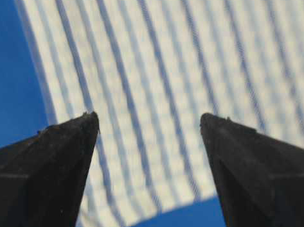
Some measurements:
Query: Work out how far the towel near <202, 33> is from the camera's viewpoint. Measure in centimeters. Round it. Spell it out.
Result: Twenty-seven centimetres
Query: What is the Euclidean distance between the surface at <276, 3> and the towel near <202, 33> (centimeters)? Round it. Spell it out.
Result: Five centimetres
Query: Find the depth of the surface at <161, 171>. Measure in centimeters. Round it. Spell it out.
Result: Twenty-seven centimetres
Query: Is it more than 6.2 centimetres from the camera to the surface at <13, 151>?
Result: Yes
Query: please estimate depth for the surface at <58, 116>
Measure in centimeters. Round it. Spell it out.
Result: Twenty-six centimetres
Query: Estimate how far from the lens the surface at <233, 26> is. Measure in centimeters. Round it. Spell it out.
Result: Twenty-eight centimetres
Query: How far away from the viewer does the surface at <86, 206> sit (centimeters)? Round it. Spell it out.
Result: Twenty-seven centimetres
